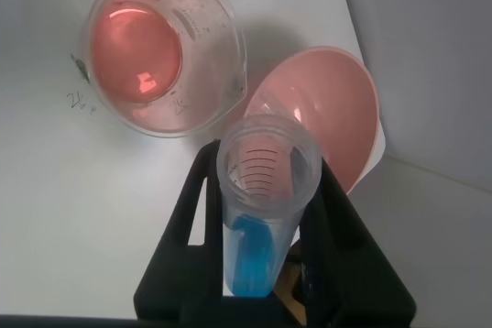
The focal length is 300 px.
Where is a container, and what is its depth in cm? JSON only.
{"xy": [160, 61], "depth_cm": 23.7}
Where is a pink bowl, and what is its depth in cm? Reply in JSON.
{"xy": [327, 103], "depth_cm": 28.8}
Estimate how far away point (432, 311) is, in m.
0.402
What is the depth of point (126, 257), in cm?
28.3
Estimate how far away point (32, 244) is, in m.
0.239
